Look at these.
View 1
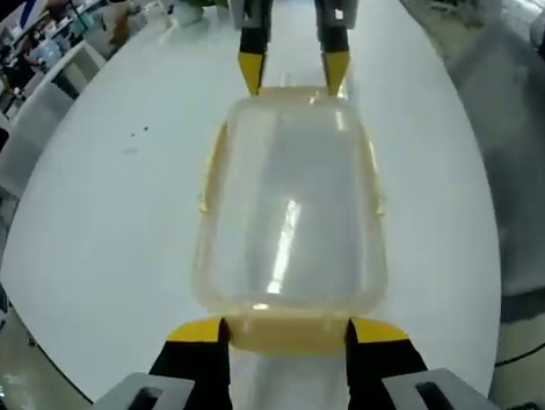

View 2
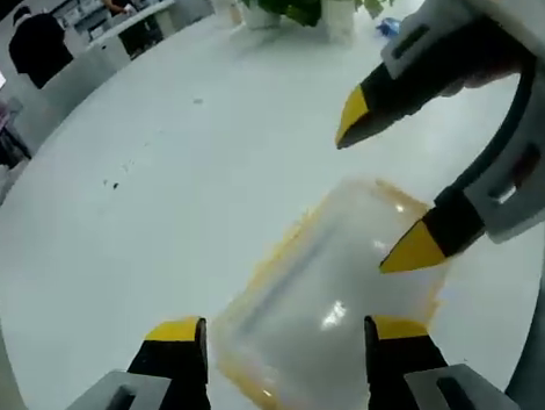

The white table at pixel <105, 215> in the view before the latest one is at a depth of 14.1 inches.
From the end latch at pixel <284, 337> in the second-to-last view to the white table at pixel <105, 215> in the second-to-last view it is 15.5 inches.
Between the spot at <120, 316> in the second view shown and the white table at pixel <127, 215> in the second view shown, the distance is 5.5 inches.
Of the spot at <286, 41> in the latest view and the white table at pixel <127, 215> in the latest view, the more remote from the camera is the spot at <286, 41> in the latest view.
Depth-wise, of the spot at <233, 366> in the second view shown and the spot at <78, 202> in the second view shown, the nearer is the spot at <233, 366> in the second view shown.
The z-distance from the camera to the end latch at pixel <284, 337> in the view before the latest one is 4.2 inches.
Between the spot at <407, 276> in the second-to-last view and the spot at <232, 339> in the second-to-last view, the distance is 8.1 inches.
